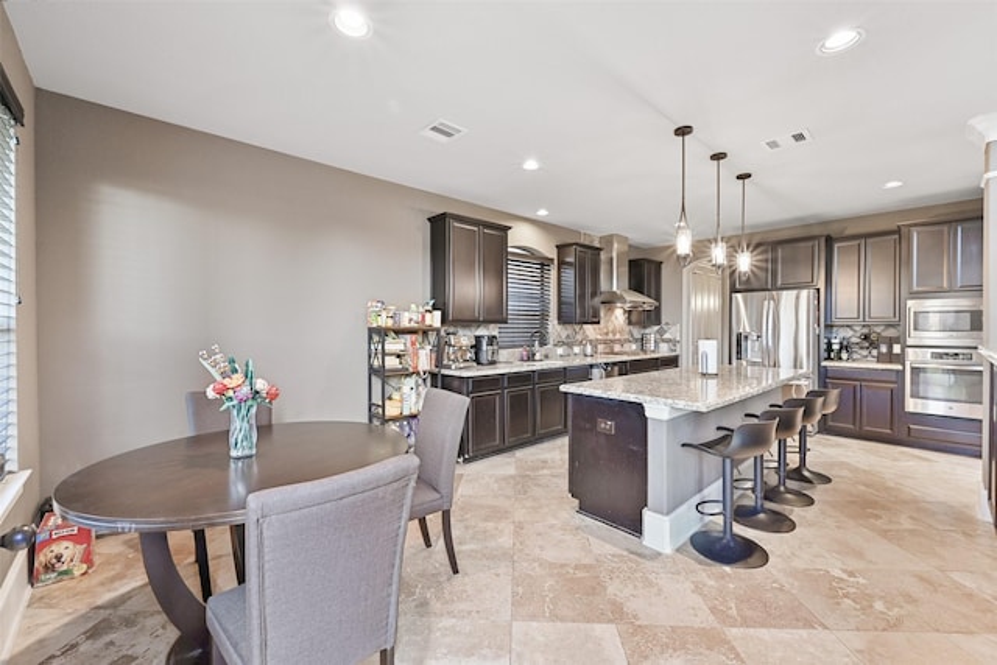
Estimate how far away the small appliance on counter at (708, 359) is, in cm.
348.2
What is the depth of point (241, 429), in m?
1.819
